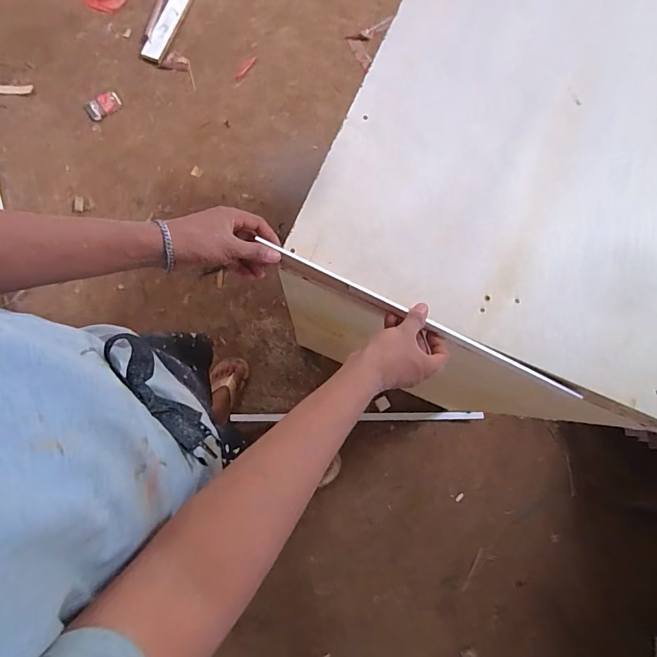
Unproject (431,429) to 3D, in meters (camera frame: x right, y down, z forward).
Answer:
(0.355, 0.351, 1.363)

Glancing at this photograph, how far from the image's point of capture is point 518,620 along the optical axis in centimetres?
133.1

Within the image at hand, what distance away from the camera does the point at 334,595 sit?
1.30 metres

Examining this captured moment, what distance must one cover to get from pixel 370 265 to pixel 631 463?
1433 millimetres

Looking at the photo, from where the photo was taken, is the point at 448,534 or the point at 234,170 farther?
the point at 234,170

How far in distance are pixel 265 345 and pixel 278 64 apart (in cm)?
120.8

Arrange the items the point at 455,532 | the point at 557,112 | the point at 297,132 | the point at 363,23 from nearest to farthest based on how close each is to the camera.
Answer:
the point at 557,112 < the point at 455,532 < the point at 297,132 < the point at 363,23

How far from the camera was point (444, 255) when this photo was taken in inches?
20.42

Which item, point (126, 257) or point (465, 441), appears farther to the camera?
point (465, 441)

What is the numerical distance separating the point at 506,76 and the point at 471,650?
161.2 centimetres

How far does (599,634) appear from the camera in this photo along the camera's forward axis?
4.254ft

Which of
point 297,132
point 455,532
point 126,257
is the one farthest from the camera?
point 297,132

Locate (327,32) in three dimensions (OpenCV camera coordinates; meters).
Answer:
(-0.005, -1.310, 1.740)

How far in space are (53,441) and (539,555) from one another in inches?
62.54

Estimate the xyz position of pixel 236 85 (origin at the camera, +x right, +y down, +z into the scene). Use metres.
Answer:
(-0.385, -1.022, 1.652)

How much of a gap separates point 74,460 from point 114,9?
2.25 m

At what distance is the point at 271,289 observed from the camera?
4.781 feet

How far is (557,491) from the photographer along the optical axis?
136.9 cm

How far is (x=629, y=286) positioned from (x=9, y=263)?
28.90 inches

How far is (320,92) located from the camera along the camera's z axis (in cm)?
163.8

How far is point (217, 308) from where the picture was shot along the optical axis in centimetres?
150.1

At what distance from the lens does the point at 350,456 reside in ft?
4.54

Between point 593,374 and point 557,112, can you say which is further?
point 557,112
